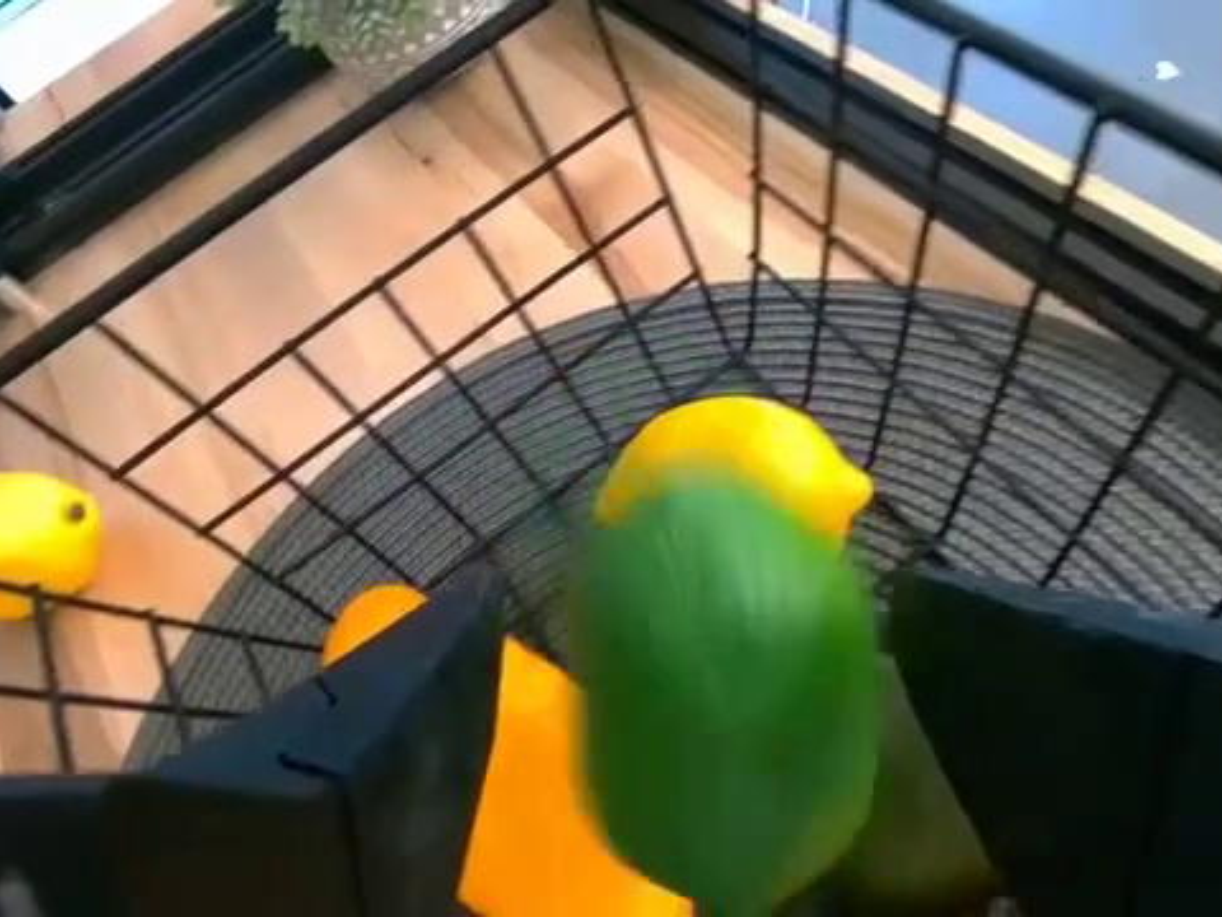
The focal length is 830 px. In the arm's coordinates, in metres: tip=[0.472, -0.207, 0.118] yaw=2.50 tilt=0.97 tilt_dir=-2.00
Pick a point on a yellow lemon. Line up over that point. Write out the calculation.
Yellow lemon: pixel (11, 531)
Spot straight below the gripper: (705, 600)
Gap right in the picture ≈ -0.251 m
Gap up in the picture ≈ 0.086 m
Picture right, in the arm's axes = (cos(yaw), sin(yaw)) = (cos(2.50), sin(2.50)) = (-0.801, 0.598)
Picture up, in the arm's axes = (-sin(yaw), cos(yaw)) = (-0.598, -0.801)
Move = gap right × picture right + gap up × picture up = -0.251 × (-0.801, 0.598) + 0.086 × (-0.598, -0.801) = (0.150, -0.219) m
Target = tip + move = (0.472, -0.207) + (0.150, -0.219) = (0.622, -0.426) m
Length of the move = √(0.150² + (-0.219)²) = 0.265 m
Lined up before the move (within 0.02 m)? 0.265 ≥ 0.02, so no
